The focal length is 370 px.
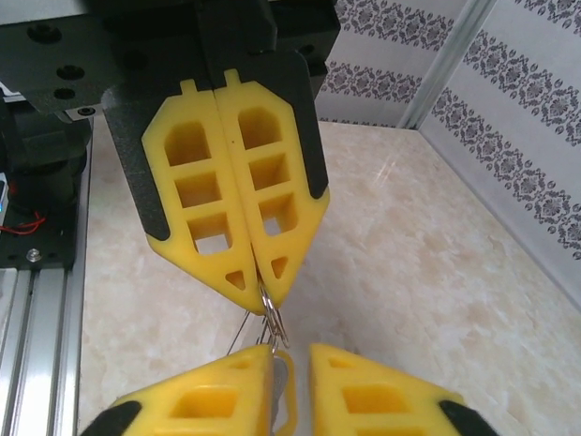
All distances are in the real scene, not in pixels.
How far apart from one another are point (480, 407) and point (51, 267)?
49.9cm

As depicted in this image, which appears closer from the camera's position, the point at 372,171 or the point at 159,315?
the point at 159,315

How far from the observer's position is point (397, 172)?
735 millimetres

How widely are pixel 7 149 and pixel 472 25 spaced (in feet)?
2.853

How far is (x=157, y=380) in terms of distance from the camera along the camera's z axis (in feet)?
1.107

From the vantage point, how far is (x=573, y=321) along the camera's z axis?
1.861 ft

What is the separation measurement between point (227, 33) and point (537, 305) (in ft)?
2.129

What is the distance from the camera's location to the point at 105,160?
1.709 feet

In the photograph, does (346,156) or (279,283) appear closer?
(279,283)

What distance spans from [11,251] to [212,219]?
389 mm

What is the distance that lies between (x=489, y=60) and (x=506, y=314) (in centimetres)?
53.8

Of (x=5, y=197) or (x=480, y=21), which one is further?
(x=480, y=21)

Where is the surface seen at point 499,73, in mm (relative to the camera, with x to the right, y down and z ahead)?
(427, -296, 753)

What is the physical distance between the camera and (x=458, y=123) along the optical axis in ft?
2.773

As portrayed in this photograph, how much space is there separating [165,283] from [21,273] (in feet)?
0.467

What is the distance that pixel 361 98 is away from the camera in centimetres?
87.1

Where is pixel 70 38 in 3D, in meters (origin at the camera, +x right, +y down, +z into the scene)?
(-0.053, -0.043, 0.089)

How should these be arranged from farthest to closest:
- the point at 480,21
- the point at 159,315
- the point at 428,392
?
1. the point at 480,21
2. the point at 159,315
3. the point at 428,392

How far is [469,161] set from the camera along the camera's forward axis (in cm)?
82.0

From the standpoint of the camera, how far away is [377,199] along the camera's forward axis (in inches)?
25.50

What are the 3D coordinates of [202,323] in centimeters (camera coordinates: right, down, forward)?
(-9.3, 11.3, 39.0)

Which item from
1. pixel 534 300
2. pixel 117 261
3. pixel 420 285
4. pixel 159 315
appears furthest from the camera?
pixel 534 300

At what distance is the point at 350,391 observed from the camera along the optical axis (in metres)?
0.070
